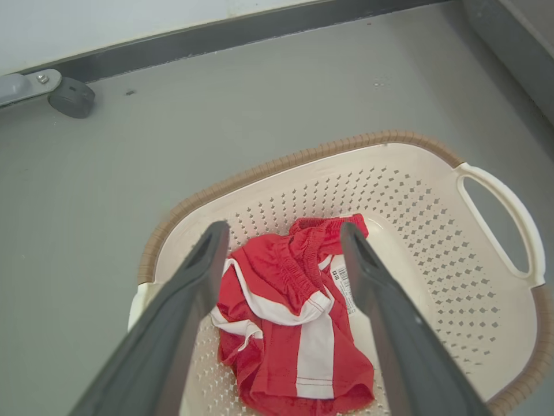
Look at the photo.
Where in the image do you see the clothing, and how far from the camera (in meters)? Write "N/A" for anything that's not in the picture. (286, 323), 0.273 meters
Where along the depth axis is the basket seen at (448, 260), counting from the camera, in meters? Write "N/A" for anything that's not in the picture. 0.281
camera to the point at (410, 167) distance pls
Use meters. 0.285
